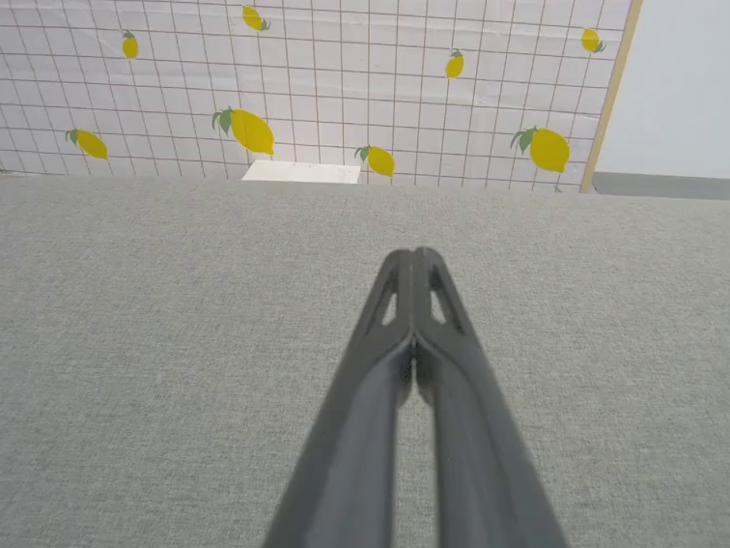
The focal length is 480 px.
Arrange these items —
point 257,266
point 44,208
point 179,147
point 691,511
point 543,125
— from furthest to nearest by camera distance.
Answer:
point 179,147
point 543,125
point 44,208
point 257,266
point 691,511

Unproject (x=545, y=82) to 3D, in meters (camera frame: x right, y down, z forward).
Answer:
(0.312, -0.333, 0.785)

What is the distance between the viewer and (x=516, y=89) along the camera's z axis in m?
0.797

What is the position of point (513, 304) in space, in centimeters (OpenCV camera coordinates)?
(9.4, 1.9, 29.9)

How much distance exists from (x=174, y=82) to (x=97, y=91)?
152 millimetres

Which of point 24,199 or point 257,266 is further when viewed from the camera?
point 24,199

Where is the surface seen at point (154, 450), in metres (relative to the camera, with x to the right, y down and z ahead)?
(-0.097, 0.081, 0.233)

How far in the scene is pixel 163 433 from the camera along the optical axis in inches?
9.41

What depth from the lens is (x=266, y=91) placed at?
0.847m

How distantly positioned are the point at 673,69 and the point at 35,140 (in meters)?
1.294

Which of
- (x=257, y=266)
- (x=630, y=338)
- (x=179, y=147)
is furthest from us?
(x=179, y=147)

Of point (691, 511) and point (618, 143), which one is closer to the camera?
point (691, 511)

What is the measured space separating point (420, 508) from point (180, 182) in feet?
1.160

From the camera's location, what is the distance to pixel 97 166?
0.979 metres

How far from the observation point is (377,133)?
0.877 metres

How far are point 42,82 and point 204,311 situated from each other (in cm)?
84.7

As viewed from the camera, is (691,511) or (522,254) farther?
(522,254)

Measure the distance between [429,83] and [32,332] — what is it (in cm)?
70.5

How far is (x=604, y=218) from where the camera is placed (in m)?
0.386

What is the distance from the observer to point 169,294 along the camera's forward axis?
0.313 meters

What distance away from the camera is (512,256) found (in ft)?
1.118

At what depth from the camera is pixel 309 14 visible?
2.486ft

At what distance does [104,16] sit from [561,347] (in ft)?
2.943
